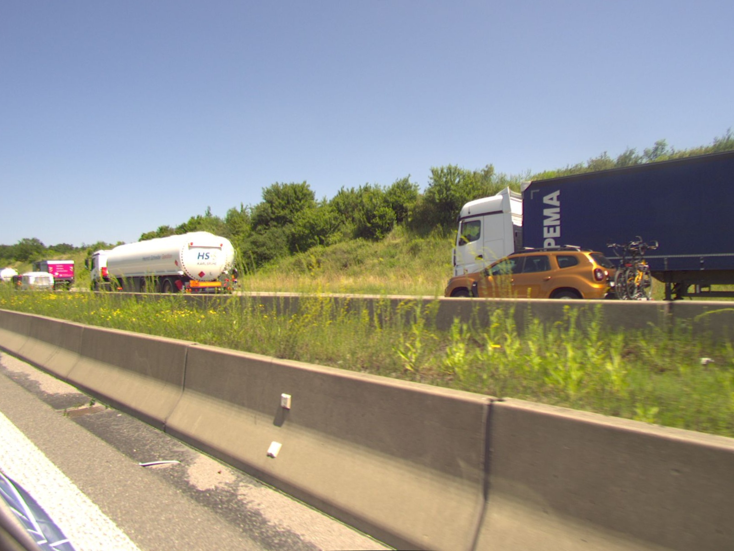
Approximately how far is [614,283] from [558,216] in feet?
16.3

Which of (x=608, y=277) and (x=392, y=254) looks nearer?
(x=608, y=277)

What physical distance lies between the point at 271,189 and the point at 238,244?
166 ft

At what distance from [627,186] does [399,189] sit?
30984 millimetres

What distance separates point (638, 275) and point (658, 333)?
718 cm

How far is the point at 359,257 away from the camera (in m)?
37.6

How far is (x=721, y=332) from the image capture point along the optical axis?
2.95m

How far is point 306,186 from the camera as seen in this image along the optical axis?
169 ft

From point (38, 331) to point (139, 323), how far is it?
3220 millimetres

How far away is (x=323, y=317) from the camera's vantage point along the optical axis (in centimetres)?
582

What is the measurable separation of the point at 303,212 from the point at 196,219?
28.6 metres

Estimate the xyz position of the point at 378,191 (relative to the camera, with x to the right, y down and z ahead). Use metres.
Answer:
(1.13, -7.85, 43.79)

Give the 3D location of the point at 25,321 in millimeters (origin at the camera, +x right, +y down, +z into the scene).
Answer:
(-7135, 936, 9866)

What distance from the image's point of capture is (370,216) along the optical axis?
4070 centimetres

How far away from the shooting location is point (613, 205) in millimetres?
12665

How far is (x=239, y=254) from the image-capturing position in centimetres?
560

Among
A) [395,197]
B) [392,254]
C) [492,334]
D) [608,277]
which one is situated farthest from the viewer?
[395,197]

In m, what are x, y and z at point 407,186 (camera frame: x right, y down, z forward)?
(3.75, -8.06, 42.47)

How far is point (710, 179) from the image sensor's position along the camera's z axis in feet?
36.5

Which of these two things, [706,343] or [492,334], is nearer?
[706,343]

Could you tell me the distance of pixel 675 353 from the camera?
9.61 feet

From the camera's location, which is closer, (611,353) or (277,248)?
(611,353)

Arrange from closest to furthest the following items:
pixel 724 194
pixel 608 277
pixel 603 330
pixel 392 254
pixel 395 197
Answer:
pixel 603 330 < pixel 608 277 < pixel 724 194 < pixel 392 254 < pixel 395 197
